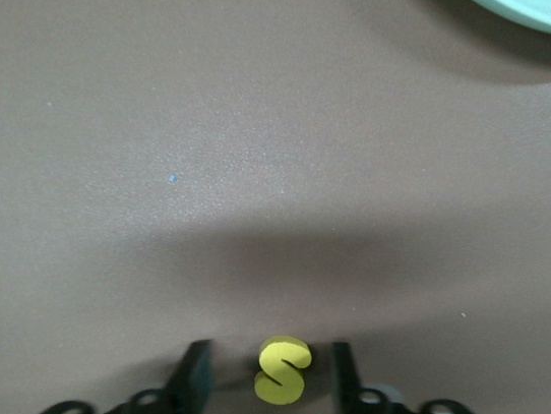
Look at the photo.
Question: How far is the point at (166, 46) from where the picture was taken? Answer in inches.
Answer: approximately 6 inches

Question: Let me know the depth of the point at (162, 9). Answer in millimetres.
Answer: approximately 158 millimetres

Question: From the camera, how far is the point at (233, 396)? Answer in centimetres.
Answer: approximately 16 centimetres

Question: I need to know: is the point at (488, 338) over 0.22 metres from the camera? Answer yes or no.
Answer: no

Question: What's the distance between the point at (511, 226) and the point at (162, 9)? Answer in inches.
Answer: approximately 7 inches

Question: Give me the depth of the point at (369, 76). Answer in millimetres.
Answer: approximately 159 millimetres

